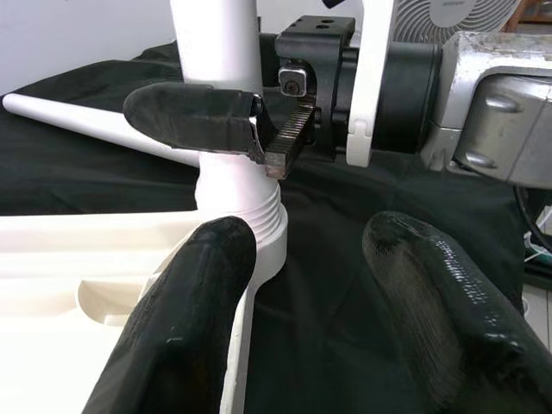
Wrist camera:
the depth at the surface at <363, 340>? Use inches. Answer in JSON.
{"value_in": 8.1}
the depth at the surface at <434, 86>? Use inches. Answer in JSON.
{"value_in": 5.1}
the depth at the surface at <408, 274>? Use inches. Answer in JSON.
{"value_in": 2.9}
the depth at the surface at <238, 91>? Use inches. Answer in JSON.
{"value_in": 5.3}
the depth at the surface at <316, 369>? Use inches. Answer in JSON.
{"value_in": 7.7}
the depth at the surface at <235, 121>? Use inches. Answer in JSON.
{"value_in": 5.1}
